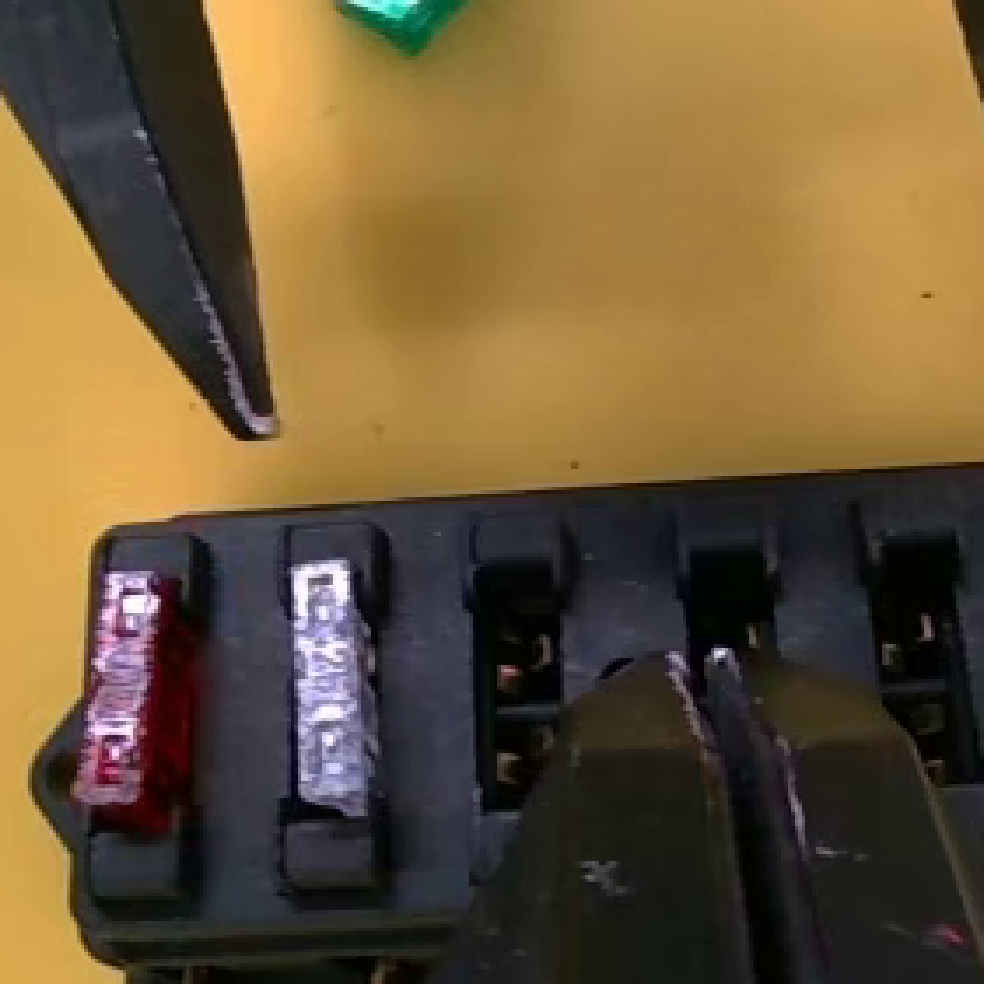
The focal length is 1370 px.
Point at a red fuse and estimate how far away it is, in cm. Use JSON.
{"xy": [134, 772], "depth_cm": 9.8}
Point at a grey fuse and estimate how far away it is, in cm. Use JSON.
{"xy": [337, 712], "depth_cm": 10.2}
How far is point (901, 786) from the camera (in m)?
0.07
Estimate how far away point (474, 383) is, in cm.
14.2
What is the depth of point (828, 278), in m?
0.14
